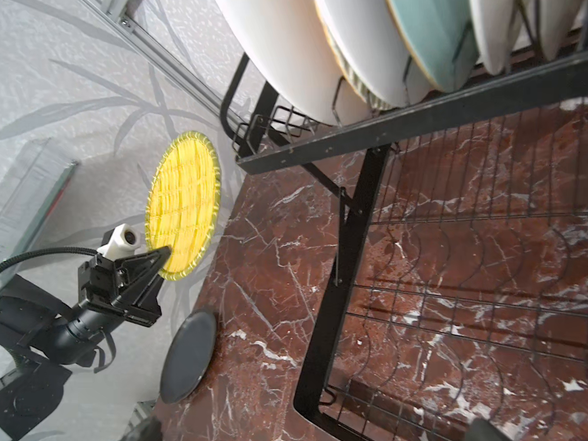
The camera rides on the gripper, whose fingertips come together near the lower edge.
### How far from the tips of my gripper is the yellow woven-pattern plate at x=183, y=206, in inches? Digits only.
14.5

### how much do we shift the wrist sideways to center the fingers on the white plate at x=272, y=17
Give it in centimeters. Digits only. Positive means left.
+2.2

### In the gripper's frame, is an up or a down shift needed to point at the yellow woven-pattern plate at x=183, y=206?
down

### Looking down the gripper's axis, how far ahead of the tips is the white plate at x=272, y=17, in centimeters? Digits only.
12.8

